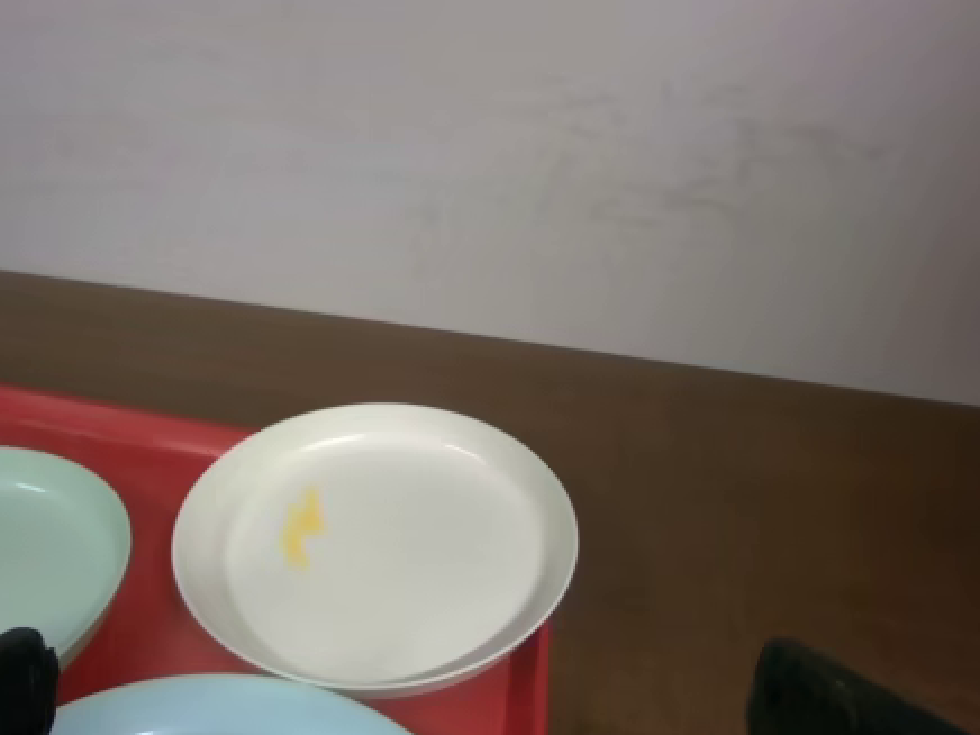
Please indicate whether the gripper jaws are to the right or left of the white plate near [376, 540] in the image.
right
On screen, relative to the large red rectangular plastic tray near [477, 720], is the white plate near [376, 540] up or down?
up
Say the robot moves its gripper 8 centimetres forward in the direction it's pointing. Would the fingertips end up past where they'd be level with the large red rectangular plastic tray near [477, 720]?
no
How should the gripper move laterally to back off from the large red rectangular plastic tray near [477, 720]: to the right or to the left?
left
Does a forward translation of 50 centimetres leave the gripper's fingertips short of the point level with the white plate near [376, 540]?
no
